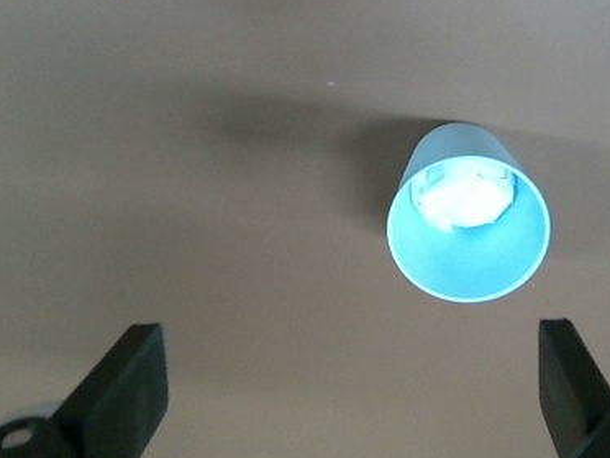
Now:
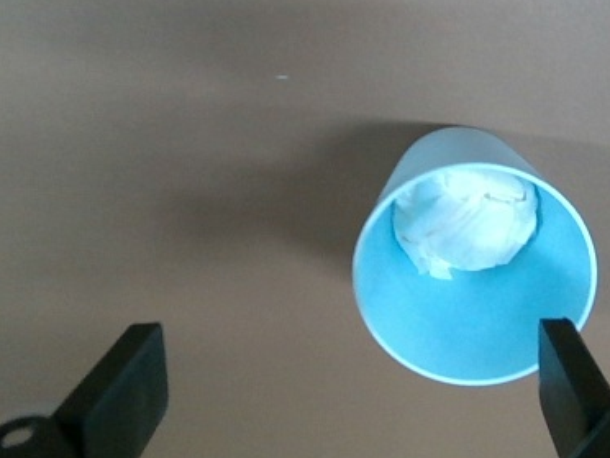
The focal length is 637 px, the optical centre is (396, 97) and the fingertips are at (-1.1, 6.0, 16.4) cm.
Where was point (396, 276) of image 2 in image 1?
[412, 228]
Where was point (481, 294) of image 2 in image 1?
[472, 243]
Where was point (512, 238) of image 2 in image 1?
[495, 205]
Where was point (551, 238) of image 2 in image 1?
[522, 207]
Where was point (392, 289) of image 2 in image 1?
[410, 236]
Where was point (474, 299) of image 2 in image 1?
[468, 246]
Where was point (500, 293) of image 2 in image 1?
[486, 243]
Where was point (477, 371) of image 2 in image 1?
[468, 288]
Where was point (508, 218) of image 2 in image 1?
[493, 190]
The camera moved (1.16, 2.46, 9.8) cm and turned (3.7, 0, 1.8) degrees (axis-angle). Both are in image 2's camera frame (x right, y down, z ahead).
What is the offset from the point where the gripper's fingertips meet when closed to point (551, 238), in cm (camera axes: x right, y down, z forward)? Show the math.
Same point in image 1: (522, 207)
Lens distortion: small, but the shift is too small to rely on once the turn is undone
Depth by eye: about 23.4 cm
Right of the camera = (x - centre x) * depth / focal length = (551 - 396) * 23.4 / 637 = 5.7 cm
Down from the camera = (y - centre y) * depth / focal length = (238 - 97) * 23.4 / 637 = 5.2 cm
From the fingertips = (right, down, depth) - fingertips = (5.7, 5.2, 23.4) - (-1.1, 6.0, 16.4) = (6.8, -0.8, 7.0) cm
If I closed now, would that point be between the fingertips? no
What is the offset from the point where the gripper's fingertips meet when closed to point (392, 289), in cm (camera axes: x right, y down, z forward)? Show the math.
Same point in image 1: (410, 236)
Lens distortion: small
With the camera's turn undone = (410, 236) rotated by (-3.7, 0, -1.8) degrees = (415, 279)
Shift in x = 415 - 392 = 23 px
Pixels from centre = 415 - 396 = 19 px
Depth = (focal length * move right - pixels from centre * move ahead) / shift = (637 * 1.16 - 19 * 9.8) / 23 = (738.92 - 186.2) / 23 = 552.72 / 23 = 24.0 cm
Right of the camera = (x - centre x) * depth / focal length = (392 - 396) * 24.0 / 637 = -0.2 cm
Down from the camera = (y - centre y) * depth / focal length = (289 - 97) * 24.0 / 637 = 7.2 cm
From the fingertips = (right, down, depth) - fingertips = (-0.2, 7.2, 24.0) - (-1.1, 6.0, 16.4) = (0.9, 1.2, 7.6) cm
If I closed now, would that point be between the fingertips? no
